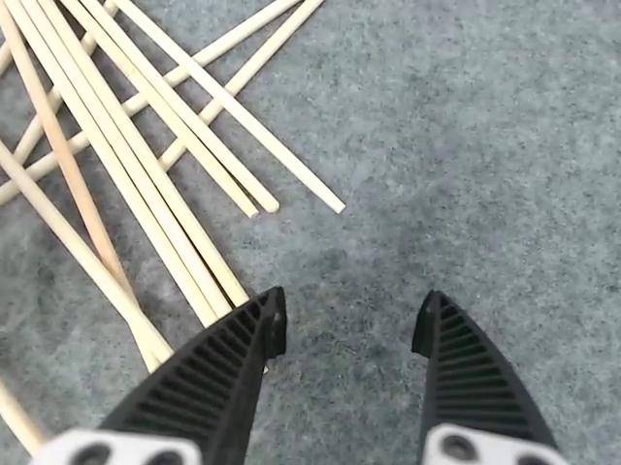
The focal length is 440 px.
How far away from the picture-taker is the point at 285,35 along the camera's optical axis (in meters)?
0.19

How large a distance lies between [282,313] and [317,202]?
0.06 metres

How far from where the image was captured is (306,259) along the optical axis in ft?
0.54

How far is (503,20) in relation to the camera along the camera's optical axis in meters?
0.20

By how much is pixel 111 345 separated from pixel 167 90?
0.326 feet

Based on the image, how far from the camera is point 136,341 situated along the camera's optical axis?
150 mm

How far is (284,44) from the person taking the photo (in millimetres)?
191

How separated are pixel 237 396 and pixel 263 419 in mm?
65

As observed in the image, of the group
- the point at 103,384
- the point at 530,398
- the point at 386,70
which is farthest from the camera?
the point at 386,70

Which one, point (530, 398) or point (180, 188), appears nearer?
point (530, 398)

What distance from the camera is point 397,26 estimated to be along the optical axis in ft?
0.65

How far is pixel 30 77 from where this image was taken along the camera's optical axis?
0.567 feet

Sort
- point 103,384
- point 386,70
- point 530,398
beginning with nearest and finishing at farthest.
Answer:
point 530,398 < point 103,384 < point 386,70

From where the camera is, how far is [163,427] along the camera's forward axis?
0.261 feet

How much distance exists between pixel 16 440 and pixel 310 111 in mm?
159

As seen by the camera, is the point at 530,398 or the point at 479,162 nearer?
the point at 530,398

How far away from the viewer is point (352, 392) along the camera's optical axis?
0.15 m

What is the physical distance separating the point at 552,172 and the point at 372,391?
0.12 m

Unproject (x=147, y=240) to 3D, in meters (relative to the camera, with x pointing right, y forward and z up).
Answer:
(-0.064, 0.164, -0.002)

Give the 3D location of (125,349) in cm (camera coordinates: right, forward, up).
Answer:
(-6.7, 15.3, -4.0)

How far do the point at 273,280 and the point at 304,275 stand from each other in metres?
0.01

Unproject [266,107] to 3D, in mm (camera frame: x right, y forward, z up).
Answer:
(-21, 183, 53)

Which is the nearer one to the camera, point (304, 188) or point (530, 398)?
point (530, 398)
